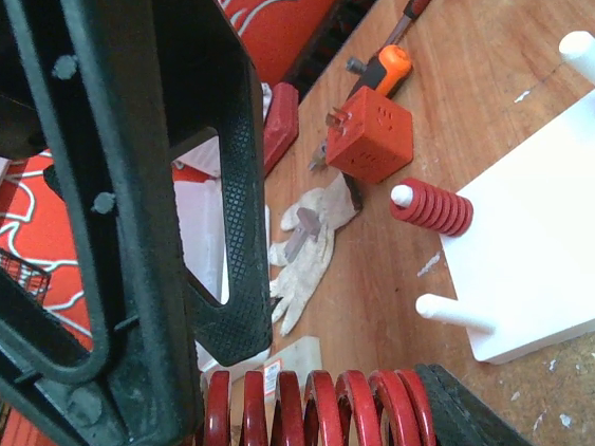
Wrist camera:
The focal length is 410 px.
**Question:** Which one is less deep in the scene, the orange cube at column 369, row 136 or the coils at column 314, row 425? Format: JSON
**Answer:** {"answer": "coils"}

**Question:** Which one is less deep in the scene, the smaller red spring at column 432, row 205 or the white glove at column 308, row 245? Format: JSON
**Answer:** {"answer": "smaller red spring"}

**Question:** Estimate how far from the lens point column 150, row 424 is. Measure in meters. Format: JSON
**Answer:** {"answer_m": 0.051}

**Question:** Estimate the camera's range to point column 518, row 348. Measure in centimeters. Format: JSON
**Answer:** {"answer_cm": 23.3}

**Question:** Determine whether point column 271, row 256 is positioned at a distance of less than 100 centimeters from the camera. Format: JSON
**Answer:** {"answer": true}

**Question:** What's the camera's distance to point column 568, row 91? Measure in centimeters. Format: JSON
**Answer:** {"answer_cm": 26.6}

